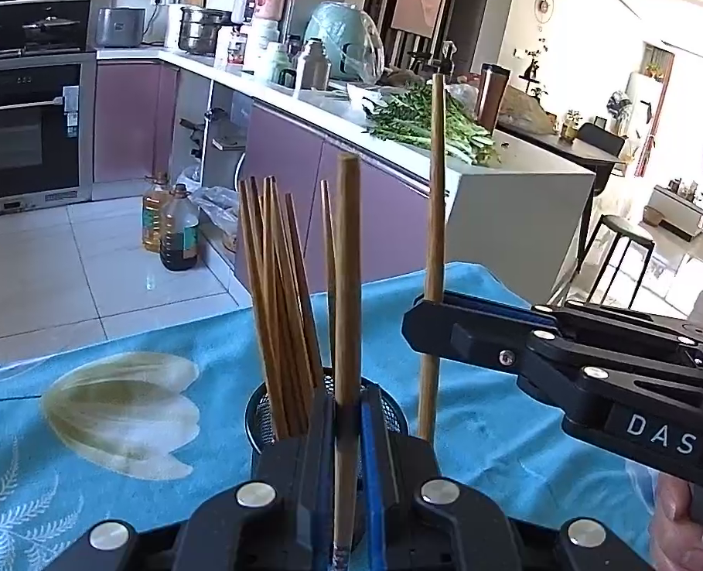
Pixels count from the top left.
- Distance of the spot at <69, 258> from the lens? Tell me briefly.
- Looks like 1.753m.
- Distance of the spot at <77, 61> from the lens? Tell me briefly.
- Looks like 1.778m.
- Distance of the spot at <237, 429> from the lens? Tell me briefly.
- Looks like 0.346m.
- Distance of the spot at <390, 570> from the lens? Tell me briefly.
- Looks like 0.067m.
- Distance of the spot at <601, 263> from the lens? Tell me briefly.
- Looks like 3.107m.
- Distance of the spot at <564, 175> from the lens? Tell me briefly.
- Looks like 1.055m.
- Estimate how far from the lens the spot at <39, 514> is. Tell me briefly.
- 0.233m from the camera.
